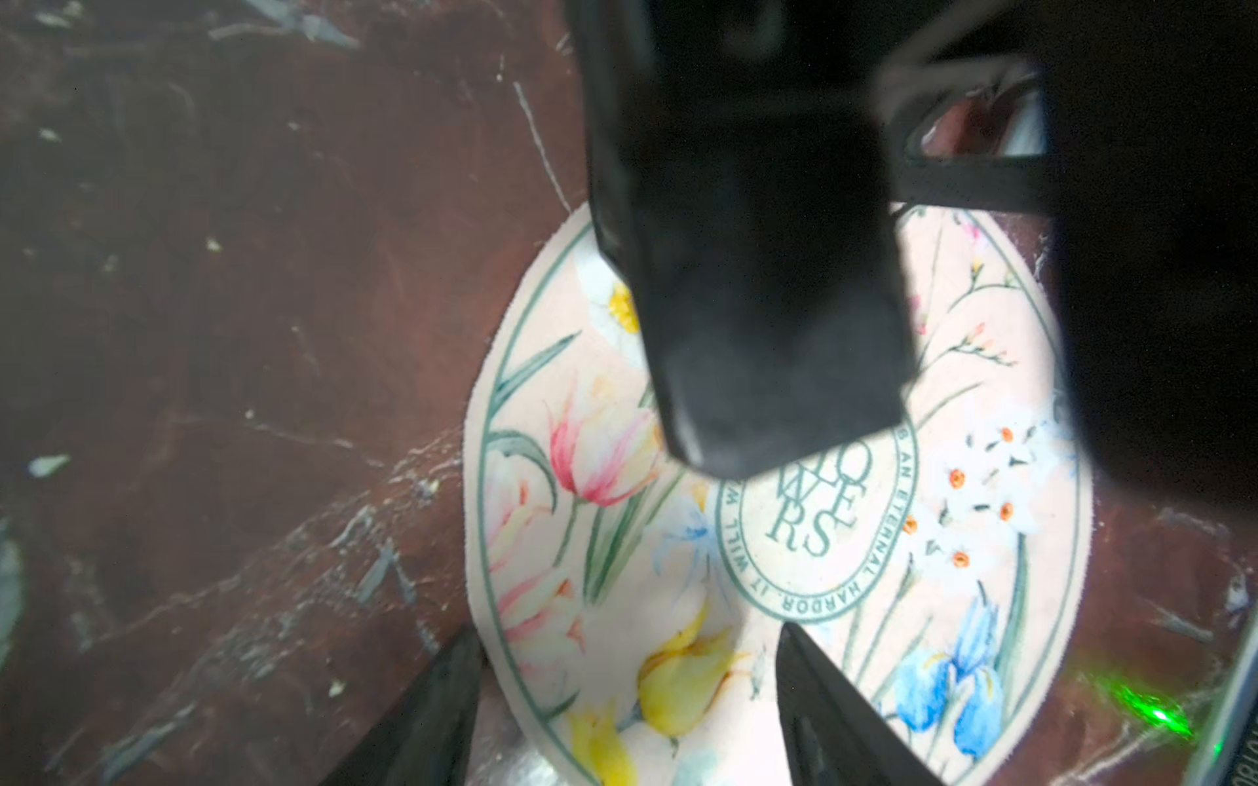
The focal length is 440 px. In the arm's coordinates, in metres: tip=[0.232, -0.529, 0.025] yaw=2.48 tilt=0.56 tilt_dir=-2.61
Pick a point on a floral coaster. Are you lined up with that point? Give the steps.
Floral coaster: at (952, 517)
Going straight down, the gripper lands at: (619, 621)
Gap right in the picture ≈ 0.094 m
Gap up in the picture ≈ 0.019 m
Picture right, in the arm's axes = (cos(yaw), sin(yaw)) = (cos(2.48), sin(2.48)) = (-0.789, 0.614)
Picture up, in the arm's axes = (-sin(yaw), cos(yaw)) = (-0.614, -0.789)
Move = gap right × picture right + gap up × picture up = 0.094 × (-0.789, 0.614) + 0.019 × (-0.614, -0.789) = (-0.086, 0.043) m
New position = tip + move = (0.232, -0.529) + (-0.086, 0.043) = (0.146, -0.486) m
Distance to move = √((-0.086)² + 0.043²) = 0.096 m
Lined up (within 0.02 m)? 0.096 ≥ 0.02, so no
